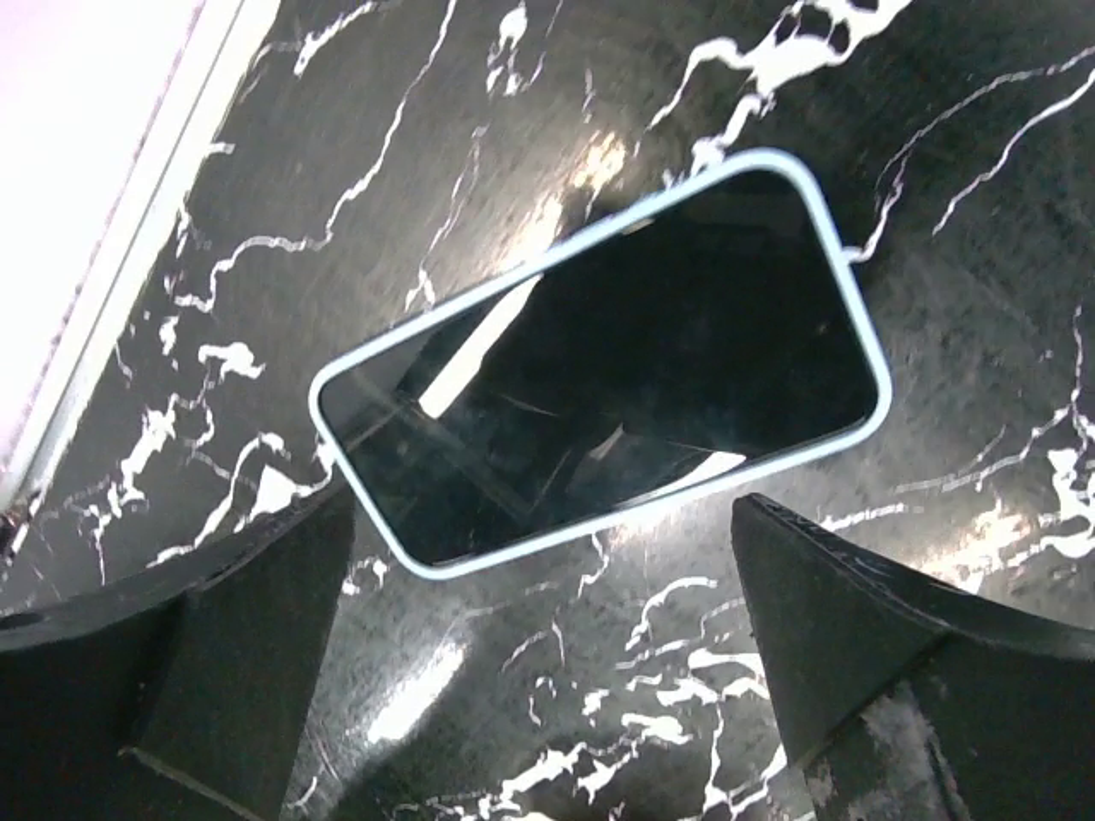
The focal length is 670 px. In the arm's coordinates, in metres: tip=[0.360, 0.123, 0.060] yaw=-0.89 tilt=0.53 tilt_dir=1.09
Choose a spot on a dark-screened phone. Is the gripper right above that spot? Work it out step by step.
Dark-screened phone: pixel (599, 377)
Spot straight below the gripper: (574, 437)
Offset right in the picture ≈ 0.007 m
Offset up in the picture ≈ 0.018 m
Picture right, in the arm's axes = (cos(yaw), sin(yaw)) = (cos(-0.89), sin(-0.89)) = (0.629, -0.777)
Picture up, in the arm's axes = (-sin(yaw), cos(yaw)) = (0.777, 0.629)
Move = offset right × picture right + offset up × picture up = 0.007 × (0.629, -0.777) + 0.018 × (0.777, 0.629) = (0.018, 0.006) m
Goal = tip + move = (0.360, 0.123) + (0.018, 0.006) = (0.378, 0.129) m
Length of the move = √(0.018² + 0.006²) = 0.019 m
Lined up (within 0.02 m)? 0.019 < 0.02, so yes
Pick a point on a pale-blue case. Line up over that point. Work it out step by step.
Pale-blue case: pixel (854, 295)
Spot straight below the gripper: (574, 437)
Offset right in the picture ≈ 0.064 m
Offset up in the picture ≈ 0.043 m
Picture right, in the arm's axes = (cos(yaw), sin(yaw)) = (cos(-0.89), sin(-0.89)) = (0.629, -0.777)
Picture up, in the arm's axes = (-sin(yaw), cos(yaw)) = (0.777, 0.629)
Move = offset right × picture right + offset up × picture up = 0.064 × (0.629, -0.777) + 0.043 × (0.777, 0.629) = (0.074, -0.023) m
Goal = tip + move = (0.360, 0.123) + (0.074, -0.023) = (0.434, 0.100) m
Length of the move = √(0.074² + (-0.023)²) = 0.077 m
Already lined up (within 0.02 m)? 0.077 ≥ 0.02, so no
